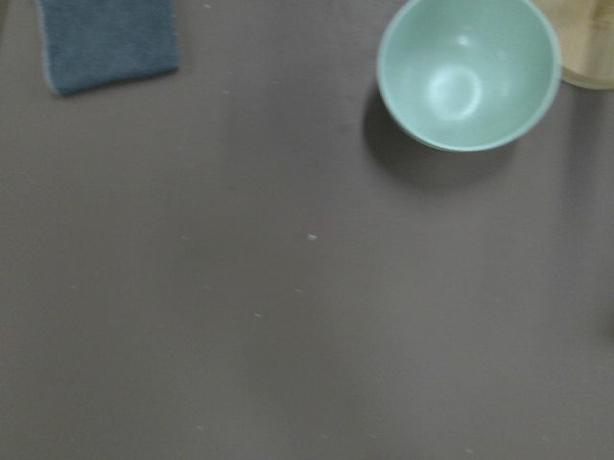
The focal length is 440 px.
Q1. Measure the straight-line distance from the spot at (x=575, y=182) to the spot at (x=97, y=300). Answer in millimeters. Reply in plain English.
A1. About 435 mm.

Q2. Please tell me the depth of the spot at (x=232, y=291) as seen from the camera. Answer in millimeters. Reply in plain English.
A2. About 396 mm.

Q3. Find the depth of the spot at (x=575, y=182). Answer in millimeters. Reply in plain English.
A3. Its depth is about 381 mm.

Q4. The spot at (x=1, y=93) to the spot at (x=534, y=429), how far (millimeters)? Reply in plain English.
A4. It's about 570 mm.

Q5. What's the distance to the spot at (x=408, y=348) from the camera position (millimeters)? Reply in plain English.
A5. It's roughly 384 mm from the lens.

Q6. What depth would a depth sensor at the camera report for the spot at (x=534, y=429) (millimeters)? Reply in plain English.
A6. Approximately 374 mm.

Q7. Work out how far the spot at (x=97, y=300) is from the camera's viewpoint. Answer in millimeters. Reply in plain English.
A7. About 404 mm.

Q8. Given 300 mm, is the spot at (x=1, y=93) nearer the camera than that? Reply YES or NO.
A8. NO.

